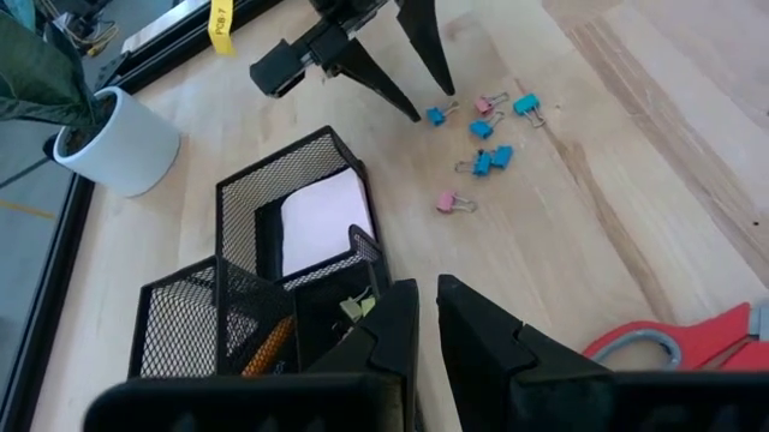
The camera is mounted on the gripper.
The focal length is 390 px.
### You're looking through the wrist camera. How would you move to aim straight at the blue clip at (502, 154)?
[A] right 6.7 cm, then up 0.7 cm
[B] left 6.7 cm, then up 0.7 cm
A

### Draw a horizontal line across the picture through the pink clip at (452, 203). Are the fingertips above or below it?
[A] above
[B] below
B

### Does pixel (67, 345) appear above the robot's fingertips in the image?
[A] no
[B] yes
A

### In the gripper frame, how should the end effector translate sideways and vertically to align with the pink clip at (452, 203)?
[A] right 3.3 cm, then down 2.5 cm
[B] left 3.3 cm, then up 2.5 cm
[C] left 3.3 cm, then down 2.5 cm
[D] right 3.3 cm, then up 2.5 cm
A

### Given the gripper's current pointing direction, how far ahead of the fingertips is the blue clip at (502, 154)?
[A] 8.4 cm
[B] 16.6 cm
B

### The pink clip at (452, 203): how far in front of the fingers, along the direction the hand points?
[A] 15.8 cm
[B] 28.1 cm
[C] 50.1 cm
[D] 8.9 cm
A

